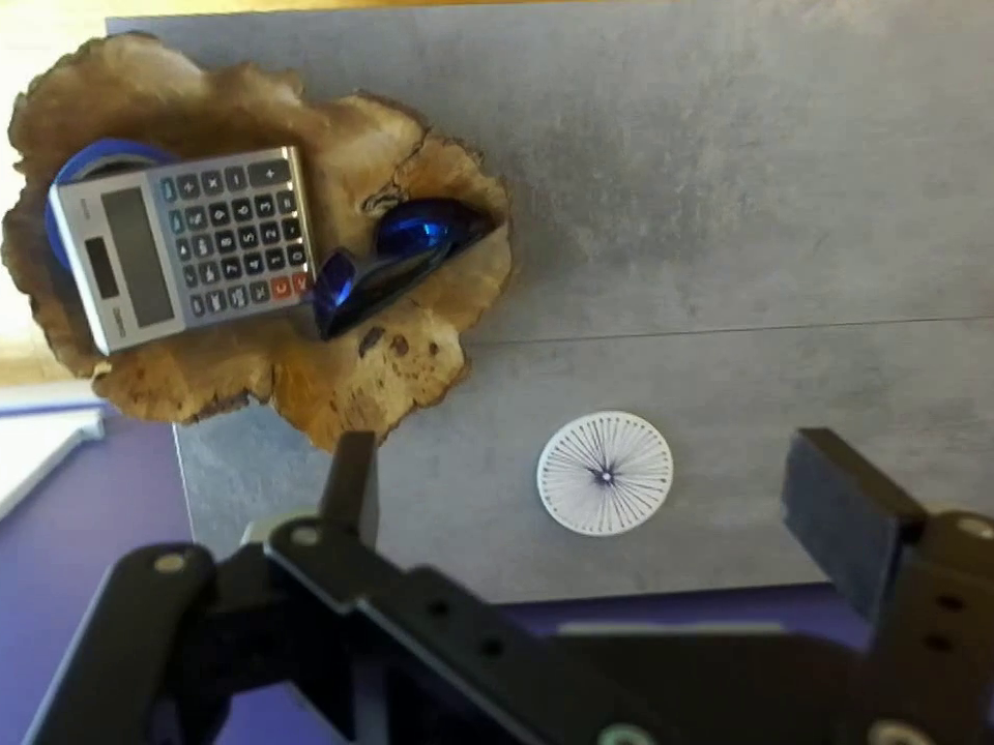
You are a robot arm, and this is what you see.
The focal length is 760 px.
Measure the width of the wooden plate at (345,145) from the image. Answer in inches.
11.5

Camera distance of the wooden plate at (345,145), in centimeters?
47.5

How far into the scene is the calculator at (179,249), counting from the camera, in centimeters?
46.8

